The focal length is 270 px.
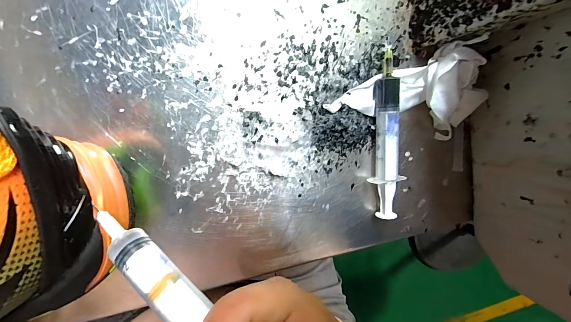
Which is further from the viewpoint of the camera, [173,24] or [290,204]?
[290,204]

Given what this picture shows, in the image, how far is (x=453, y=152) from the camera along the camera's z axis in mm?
232

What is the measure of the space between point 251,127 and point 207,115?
0.106 feet

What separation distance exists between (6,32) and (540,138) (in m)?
0.341

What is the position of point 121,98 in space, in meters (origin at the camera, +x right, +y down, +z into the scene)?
(-0.111, -0.042, 0.185)

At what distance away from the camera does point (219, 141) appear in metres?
0.200

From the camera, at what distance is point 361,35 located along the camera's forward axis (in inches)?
8.11

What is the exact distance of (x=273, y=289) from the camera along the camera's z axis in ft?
0.349

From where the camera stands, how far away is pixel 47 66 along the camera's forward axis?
17.5 cm

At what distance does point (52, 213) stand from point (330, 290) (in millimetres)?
386

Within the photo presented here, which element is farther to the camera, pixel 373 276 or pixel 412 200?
pixel 373 276

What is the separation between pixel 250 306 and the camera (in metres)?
0.097

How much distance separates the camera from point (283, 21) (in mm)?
195

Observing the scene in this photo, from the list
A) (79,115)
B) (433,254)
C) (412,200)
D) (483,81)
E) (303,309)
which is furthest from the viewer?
(433,254)

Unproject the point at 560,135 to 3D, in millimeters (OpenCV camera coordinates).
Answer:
(166, -15, 166)

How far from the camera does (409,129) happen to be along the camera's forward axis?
0.225 m

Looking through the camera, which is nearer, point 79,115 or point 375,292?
point 79,115

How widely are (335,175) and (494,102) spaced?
0.128 metres

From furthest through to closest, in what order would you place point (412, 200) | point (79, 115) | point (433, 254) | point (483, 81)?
point (433, 254) > point (412, 200) > point (483, 81) > point (79, 115)

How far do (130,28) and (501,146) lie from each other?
276mm

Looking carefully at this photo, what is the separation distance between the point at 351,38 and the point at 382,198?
0.125m

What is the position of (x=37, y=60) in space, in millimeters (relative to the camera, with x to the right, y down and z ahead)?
(-156, -63, 173)

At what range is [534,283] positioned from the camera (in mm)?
200
